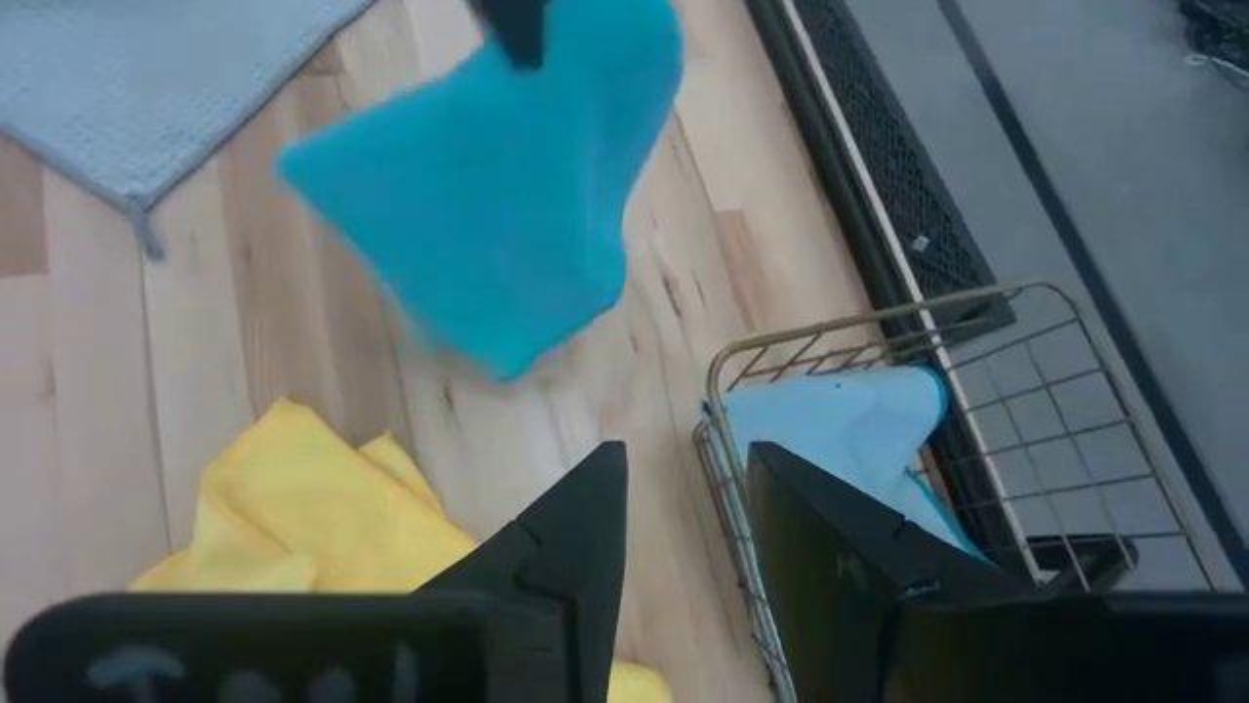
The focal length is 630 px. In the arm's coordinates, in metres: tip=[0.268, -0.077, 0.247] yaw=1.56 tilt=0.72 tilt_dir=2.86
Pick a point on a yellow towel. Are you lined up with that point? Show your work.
Yellow towel: at (322, 520)
Spot straight below the gripper: (536, 538)
Offset right in the image ≈ -0.111 m
Offset up in the image ≈ 0.007 m
Image right, in the arm's axes = (cos(yaw), sin(yaw)) = (cos(1.56), sin(1.56)) = (0.011, 1.000)
Image up, in the arm's axes = (-sin(yaw), cos(yaw)) = (-1.000, 0.011)
Move = offset right × image right + offset up × image up = -0.111 × (0.011, 1.000) + 0.007 × (-1.000, 0.011) = (-0.008, -0.111) m
Target = tip + move = (0.268, -0.077) + (-0.008, -0.111) = (0.260, -0.188) m
Distance to move = √((-0.008)² + (-0.111)²) = 0.111 m
Lined up (within 0.02 m)? 0.111 ≥ 0.02, so no
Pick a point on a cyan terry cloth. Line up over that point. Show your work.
Cyan terry cloth: at (471, 178)
Spot straight below the gripper: (536, 538)
Offset right in the image ≈ -0.046 m
Offset up in the image ≈ 0.132 m
Image right, in the arm's axes = (cos(yaw), sin(yaw)) = (cos(1.56), sin(1.56)) = (0.011, 1.000)
Image up, in the arm's axes = (-sin(yaw), cos(yaw)) = (-1.000, 0.011)
Move = offset right × image right + offset up × image up = -0.046 × (0.011, 1.000) + 0.132 × (-1.000, 0.011) = (-0.133, -0.045) m
Target = tip + move = (0.268, -0.077) + (-0.133, -0.045) = (0.135, -0.122) m
Distance to move = √((-0.133)² + (-0.045)²) = 0.140 m
Lined up before moving (within 0.02 m)? 0.140 ≥ 0.02, so no
